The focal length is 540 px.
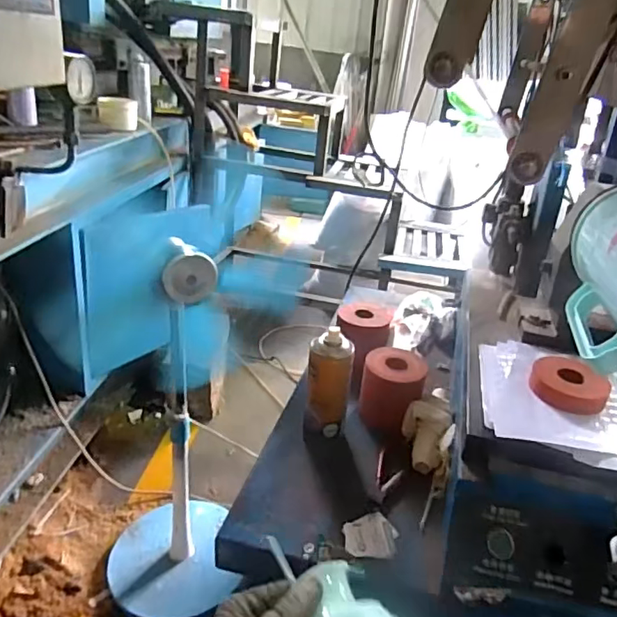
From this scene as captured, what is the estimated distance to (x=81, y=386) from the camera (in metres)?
1.535

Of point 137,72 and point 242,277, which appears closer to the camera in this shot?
point 137,72

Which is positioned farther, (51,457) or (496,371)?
(51,457)

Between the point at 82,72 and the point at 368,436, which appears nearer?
the point at 82,72

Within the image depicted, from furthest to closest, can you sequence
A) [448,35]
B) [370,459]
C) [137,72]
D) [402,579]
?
[137,72] > [370,459] > [402,579] > [448,35]

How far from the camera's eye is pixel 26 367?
4.792ft

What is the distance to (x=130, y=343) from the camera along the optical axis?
1.649 metres

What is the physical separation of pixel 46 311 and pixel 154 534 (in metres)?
0.621

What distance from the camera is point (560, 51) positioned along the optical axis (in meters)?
0.363

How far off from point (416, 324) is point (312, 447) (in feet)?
1.489

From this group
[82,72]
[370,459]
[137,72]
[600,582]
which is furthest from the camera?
[137,72]

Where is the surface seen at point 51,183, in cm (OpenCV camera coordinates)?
(-58.2, -28.8, 126.8)

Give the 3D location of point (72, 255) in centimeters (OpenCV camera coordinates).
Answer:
(-58.0, -13.4, 137.7)

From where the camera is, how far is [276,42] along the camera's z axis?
7.073ft

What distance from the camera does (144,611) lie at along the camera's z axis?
123.0 centimetres

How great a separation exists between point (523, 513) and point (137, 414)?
1.445 m

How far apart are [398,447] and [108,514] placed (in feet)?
3.314

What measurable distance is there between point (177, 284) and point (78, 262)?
22.34 inches

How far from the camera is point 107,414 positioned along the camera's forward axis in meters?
1.730

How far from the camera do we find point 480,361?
76.8 centimetres

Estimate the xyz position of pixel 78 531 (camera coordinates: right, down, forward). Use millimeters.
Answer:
(-571, 555, 1437)

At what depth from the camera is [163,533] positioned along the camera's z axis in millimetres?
1414

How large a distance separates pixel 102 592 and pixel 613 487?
117.7 centimetres
